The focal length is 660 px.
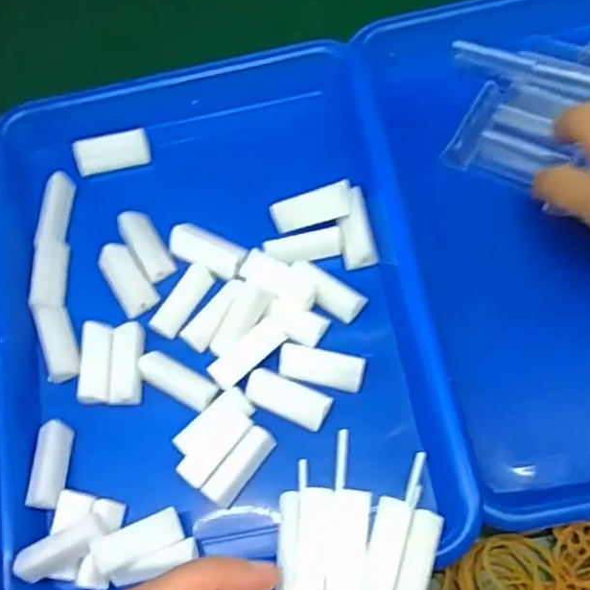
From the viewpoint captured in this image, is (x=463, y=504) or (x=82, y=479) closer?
(x=463, y=504)

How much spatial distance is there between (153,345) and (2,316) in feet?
0.297

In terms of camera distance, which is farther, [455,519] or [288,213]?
[288,213]

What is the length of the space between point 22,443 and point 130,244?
137mm

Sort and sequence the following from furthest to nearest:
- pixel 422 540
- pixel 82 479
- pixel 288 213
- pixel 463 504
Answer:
pixel 288 213 → pixel 82 479 → pixel 463 504 → pixel 422 540

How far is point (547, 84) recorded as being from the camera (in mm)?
435

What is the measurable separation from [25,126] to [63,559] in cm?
28.0

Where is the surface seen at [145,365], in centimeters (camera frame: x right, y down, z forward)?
(-8.7, 4.2, 37.6)

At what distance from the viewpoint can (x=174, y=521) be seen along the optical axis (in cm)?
32.7

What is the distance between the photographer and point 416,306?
0.363 m

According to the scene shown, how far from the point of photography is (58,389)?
0.387m

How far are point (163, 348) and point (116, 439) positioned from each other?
0.060 meters

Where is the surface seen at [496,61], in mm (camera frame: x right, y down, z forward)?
(126, -144, 448)

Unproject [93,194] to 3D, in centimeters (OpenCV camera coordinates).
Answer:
(-13.5, -6.5, 44.8)

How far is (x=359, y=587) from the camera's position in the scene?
0.194 meters

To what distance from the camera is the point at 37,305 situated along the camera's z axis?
39.0 centimetres

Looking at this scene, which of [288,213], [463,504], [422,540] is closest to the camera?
[422,540]

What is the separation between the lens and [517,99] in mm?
430

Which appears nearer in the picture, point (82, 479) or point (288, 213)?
point (82, 479)

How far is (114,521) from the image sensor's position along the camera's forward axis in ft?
1.103

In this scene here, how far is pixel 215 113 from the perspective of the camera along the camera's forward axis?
463mm

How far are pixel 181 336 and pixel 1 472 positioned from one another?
125 millimetres

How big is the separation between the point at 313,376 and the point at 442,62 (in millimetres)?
231
